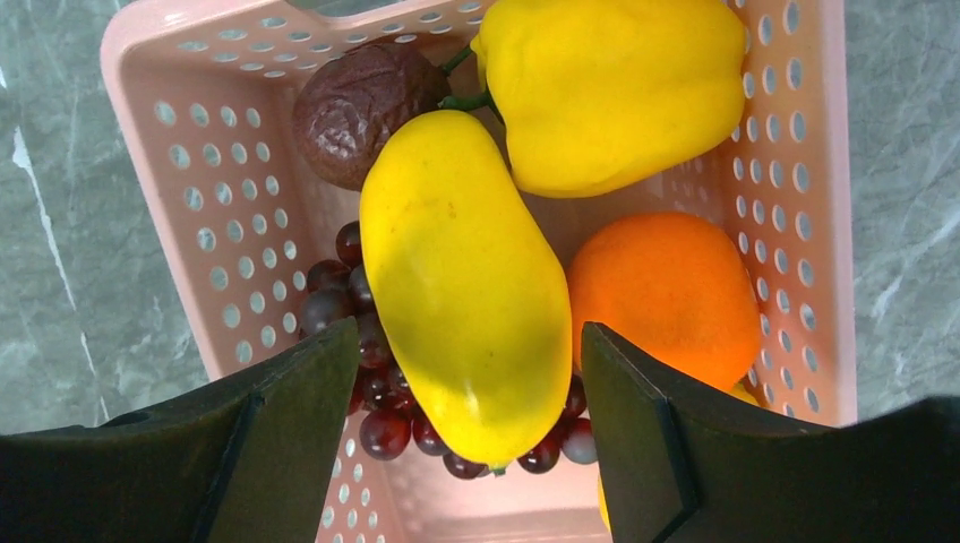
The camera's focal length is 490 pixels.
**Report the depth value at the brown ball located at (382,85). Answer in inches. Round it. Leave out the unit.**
7

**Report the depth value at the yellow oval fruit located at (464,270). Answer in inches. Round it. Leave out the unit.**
6

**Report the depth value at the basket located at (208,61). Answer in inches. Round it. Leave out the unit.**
7

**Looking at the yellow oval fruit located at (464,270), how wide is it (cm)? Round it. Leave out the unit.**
6

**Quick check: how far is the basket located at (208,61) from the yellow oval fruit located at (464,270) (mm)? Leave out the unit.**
121

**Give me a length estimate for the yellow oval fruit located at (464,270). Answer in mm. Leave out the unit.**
106

